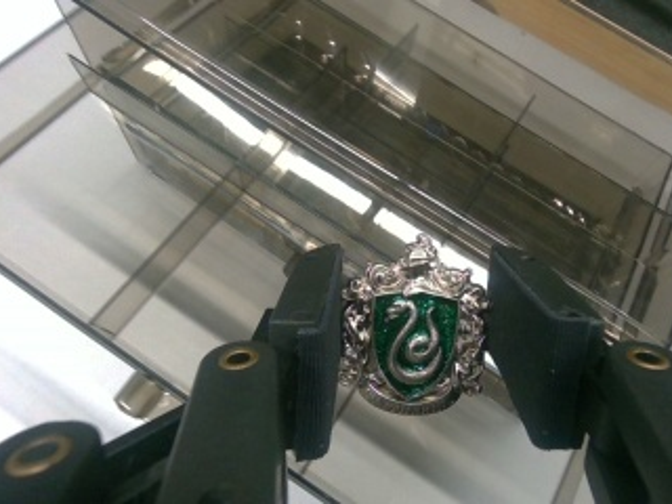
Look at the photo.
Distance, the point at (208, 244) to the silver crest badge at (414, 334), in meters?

0.172 m

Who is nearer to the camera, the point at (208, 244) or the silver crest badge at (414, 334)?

the silver crest badge at (414, 334)

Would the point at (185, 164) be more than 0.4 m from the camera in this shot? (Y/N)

N

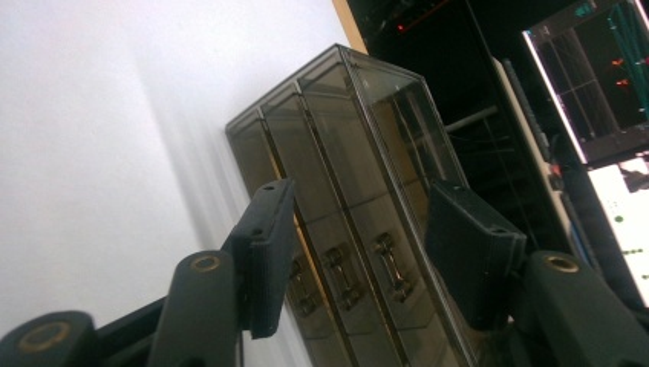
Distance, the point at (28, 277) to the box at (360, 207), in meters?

0.147 m

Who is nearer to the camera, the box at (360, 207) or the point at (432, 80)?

the box at (360, 207)

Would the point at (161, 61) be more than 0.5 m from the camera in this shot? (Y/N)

N

